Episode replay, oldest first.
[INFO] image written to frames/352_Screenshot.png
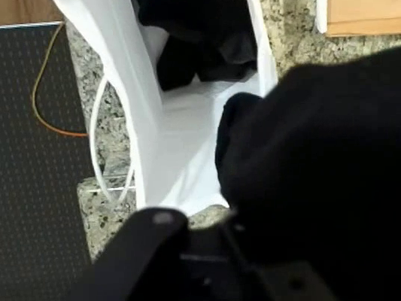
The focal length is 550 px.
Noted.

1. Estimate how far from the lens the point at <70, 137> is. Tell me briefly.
Somewhere near 1756 millimetres.
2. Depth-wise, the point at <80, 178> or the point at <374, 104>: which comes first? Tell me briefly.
That's the point at <374, 104>.
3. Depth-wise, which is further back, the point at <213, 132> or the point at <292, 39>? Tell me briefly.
Probably the point at <292, 39>.
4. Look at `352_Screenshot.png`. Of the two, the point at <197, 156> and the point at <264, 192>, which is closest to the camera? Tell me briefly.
the point at <264, 192>
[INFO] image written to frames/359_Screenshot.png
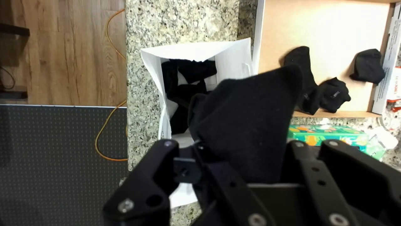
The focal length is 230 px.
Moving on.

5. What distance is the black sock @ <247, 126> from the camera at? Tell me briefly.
Estimated at 119 millimetres.
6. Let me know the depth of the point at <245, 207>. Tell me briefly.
73 millimetres from the camera.
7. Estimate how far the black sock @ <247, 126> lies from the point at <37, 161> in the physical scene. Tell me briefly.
Close to 1731 millimetres.
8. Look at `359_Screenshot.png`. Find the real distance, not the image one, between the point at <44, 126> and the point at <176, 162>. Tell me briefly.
Around 1615 millimetres.
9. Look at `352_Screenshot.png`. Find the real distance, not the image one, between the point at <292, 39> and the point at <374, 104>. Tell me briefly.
roughly 665 millimetres
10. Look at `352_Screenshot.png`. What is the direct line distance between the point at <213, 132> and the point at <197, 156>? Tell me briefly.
Approximately 57 millimetres.
